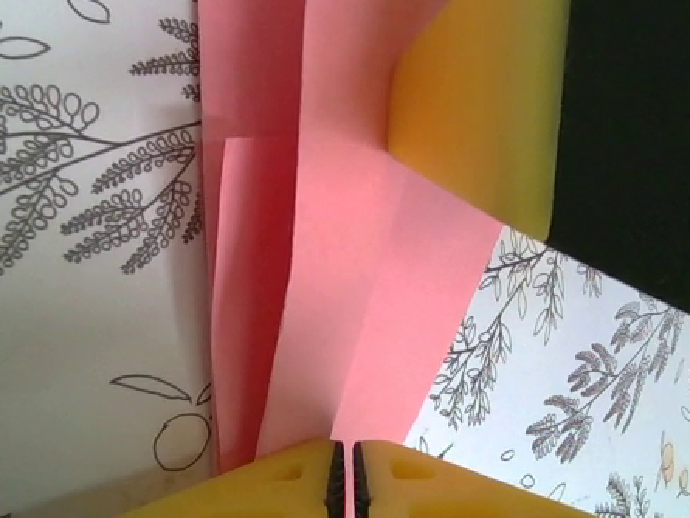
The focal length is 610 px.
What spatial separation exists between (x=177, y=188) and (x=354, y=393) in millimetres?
48

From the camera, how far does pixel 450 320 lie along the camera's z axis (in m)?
0.12

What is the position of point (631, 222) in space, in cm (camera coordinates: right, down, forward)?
(2.7, -0.3, 5.6)

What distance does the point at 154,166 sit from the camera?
80 millimetres

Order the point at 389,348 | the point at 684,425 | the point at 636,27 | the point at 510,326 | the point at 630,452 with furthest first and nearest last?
the point at 684,425, the point at 630,452, the point at 510,326, the point at 389,348, the point at 636,27

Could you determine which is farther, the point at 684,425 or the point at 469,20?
the point at 684,425

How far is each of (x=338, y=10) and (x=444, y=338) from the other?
0.07 m

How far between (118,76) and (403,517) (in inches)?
2.52

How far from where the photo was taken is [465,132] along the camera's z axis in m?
0.07

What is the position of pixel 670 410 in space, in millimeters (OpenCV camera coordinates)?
(112, 52, 208)

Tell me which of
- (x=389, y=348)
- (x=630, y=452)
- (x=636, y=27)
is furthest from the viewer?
(x=630, y=452)

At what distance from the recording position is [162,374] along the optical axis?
8.2cm

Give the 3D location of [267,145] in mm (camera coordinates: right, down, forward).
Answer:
(-11, -17, 88)

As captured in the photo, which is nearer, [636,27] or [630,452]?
[636,27]

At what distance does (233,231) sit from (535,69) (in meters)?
0.05

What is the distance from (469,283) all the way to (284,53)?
0.198 feet

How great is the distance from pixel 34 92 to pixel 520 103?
5.5 centimetres

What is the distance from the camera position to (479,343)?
5.17 inches

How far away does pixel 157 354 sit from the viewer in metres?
0.08

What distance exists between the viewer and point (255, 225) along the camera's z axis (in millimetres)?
88

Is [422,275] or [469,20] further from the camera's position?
[422,275]

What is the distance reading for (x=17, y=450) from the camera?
6.9 centimetres

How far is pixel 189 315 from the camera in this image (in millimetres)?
84
